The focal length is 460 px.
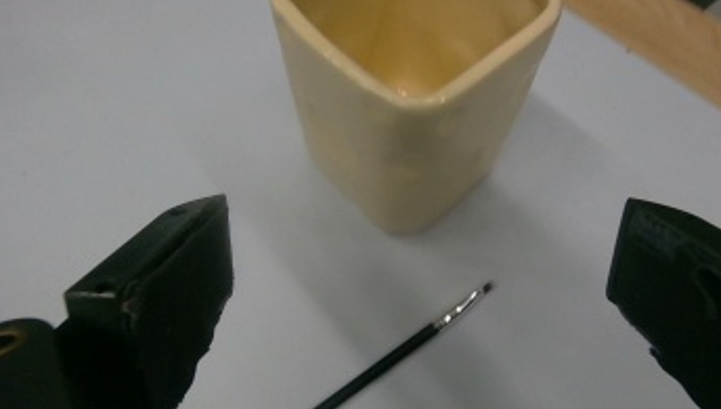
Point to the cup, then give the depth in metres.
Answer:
(418, 82), 0.250 metres

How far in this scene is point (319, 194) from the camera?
0.247m

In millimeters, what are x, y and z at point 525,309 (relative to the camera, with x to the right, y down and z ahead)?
(79, 50, 217)

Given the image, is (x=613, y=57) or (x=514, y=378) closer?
(x=514, y=378)

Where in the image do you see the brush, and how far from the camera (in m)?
(382, 366), 0.207 m

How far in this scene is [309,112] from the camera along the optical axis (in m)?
0.192

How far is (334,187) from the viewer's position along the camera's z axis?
0.813ft

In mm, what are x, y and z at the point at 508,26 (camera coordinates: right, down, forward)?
(60, -72, 182)

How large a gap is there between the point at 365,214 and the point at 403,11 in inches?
4.00

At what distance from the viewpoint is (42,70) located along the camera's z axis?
289 mm

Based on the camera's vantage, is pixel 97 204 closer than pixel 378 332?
No

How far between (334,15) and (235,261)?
126 millimetres

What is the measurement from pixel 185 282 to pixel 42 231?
8.50 inches

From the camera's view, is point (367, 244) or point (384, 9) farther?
point (367, 244)

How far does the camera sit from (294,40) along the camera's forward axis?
157mm

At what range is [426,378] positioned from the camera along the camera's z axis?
0.205 m

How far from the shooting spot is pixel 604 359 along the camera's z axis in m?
0.206

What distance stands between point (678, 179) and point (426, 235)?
0.475 ft

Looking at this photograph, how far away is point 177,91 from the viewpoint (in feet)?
0.915
